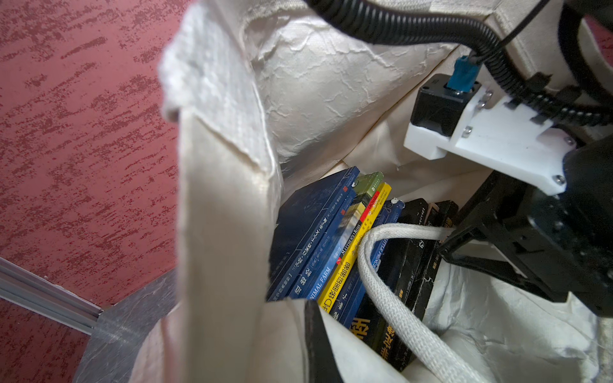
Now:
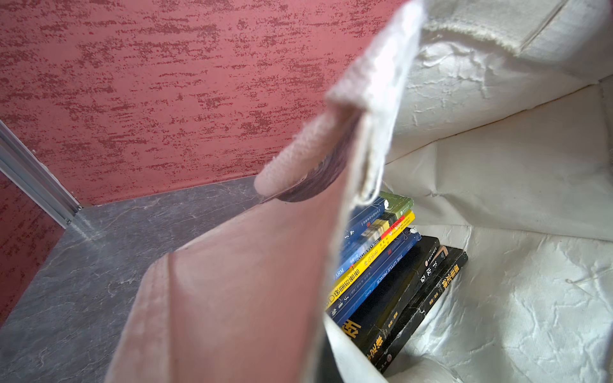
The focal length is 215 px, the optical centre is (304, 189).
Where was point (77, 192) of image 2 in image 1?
[95, 298]
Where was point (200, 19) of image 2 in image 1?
[141, 105]
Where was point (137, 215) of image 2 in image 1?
[148, 303]
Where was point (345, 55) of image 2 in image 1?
hidden
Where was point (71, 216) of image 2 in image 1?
[95, 322]
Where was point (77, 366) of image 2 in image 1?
out of view
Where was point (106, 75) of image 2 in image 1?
[80, 188]
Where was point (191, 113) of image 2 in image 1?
[166, 188]
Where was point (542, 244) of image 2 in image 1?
hidden
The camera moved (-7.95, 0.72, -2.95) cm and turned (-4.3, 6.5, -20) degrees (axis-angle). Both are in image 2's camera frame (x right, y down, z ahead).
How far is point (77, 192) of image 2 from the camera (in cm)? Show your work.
In image 1: (95, 298)
Lens distortion: small, but non-square pixels can throw off triangulation
Depth ~ 47.3 cm
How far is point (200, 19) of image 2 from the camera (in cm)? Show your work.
In image 1: (141, 105)
Lens distortion: small, but non-square pixels can throw off triangulation
Depth ~ 35.0 cm
